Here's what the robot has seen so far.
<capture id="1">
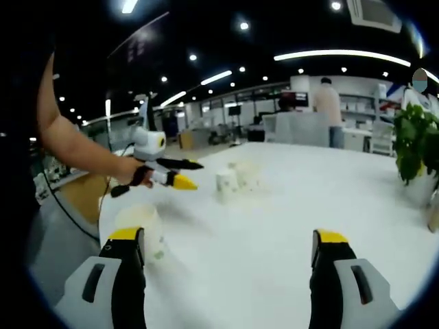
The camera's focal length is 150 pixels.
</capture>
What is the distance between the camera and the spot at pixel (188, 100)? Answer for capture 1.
544 centimetres, roughly.
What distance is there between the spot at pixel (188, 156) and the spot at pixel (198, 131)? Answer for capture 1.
I get 144 centimetres.
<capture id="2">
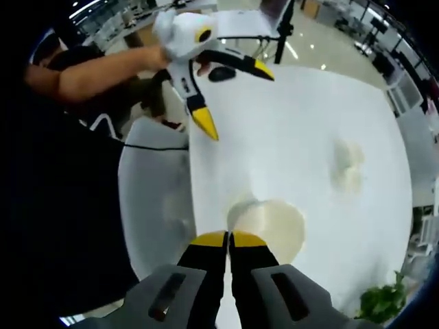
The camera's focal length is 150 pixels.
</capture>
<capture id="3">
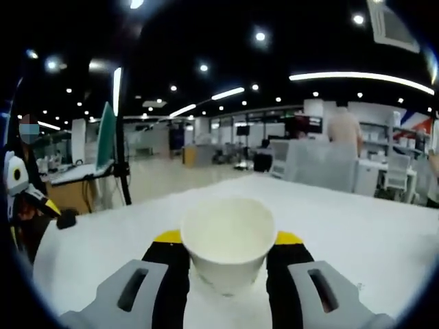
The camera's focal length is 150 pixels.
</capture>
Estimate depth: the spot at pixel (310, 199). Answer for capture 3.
It's about 55 centimetres away.
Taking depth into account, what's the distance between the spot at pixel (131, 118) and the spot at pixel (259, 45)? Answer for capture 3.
Straight line: 584 centimetres.
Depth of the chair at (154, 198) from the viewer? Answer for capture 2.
It's about 30 centimetres away.
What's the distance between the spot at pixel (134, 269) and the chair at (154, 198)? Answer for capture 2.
Close to 18 centimetres.
